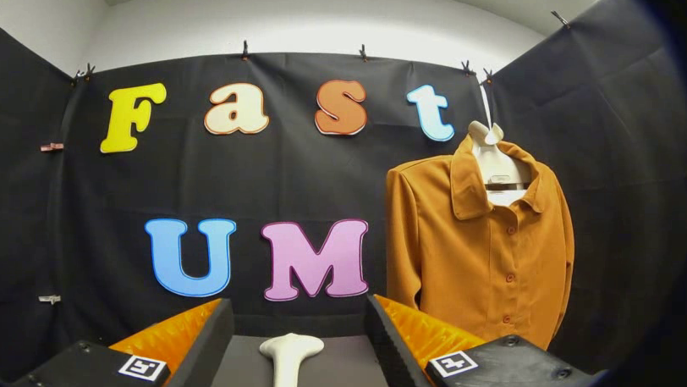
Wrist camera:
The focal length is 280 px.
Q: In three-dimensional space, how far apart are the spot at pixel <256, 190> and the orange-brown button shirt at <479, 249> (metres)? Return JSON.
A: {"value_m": 0.715}
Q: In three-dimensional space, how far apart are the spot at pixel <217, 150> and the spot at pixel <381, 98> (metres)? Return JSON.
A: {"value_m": 0.691}
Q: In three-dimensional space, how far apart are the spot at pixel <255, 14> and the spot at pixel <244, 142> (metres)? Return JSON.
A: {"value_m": 1.190}
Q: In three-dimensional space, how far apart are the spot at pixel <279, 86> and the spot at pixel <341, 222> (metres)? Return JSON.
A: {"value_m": 0.635}
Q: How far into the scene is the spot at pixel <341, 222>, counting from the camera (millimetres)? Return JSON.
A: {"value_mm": 940}
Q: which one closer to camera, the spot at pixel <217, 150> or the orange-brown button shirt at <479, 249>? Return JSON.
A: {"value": "orange-brown button shirt at <479, 249>"}
